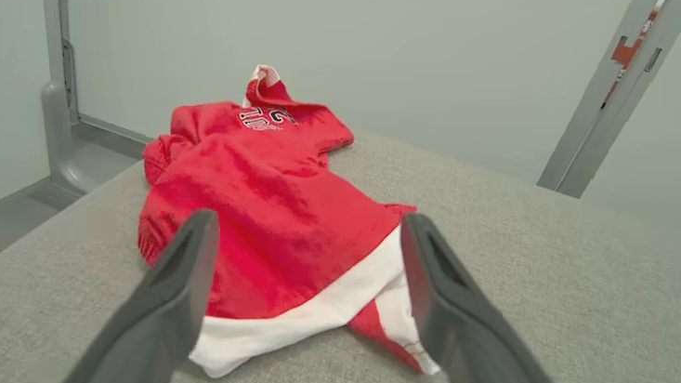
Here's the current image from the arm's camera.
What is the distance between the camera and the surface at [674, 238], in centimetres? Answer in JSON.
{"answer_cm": 45.4}

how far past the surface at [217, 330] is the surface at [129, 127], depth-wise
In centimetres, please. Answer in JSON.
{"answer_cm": 80.5}

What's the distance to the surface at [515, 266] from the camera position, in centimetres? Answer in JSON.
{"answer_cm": 34.0}

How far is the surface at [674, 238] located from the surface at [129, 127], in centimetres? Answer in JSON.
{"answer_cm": 100.1}

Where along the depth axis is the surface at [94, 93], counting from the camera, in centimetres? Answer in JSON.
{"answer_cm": 100.2}

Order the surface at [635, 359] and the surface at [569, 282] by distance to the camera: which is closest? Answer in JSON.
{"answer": "surface at [635, 359]"}

